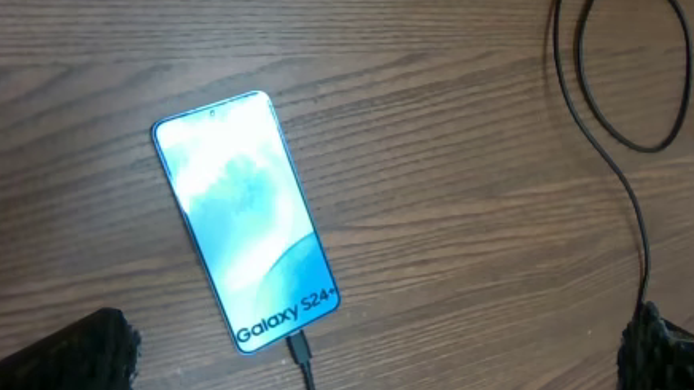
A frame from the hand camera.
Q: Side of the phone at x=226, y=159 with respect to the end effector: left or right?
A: left
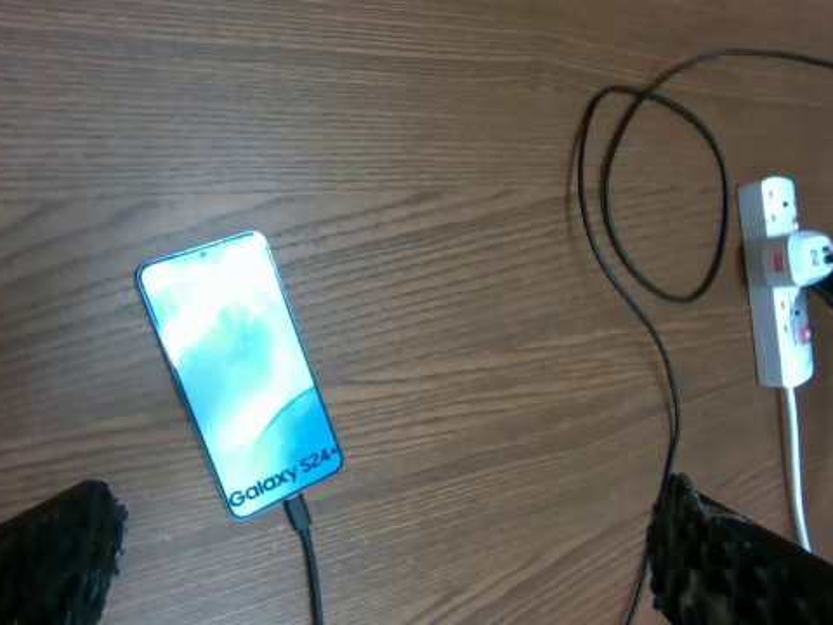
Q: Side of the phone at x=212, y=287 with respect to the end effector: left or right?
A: left
